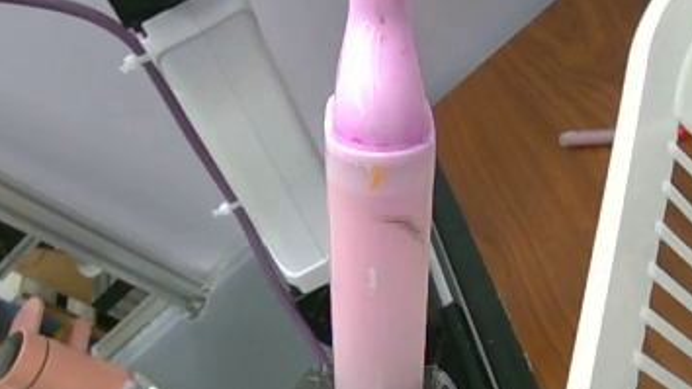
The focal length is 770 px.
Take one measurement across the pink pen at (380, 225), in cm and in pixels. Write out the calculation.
Actual span ≈ 1.4 cm
Edge pixels: (331, 225), (431, 225)
Span in the image = 431 − 331 = 100 px
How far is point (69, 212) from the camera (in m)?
0.773
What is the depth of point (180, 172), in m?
0.777
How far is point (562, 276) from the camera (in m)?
0.557
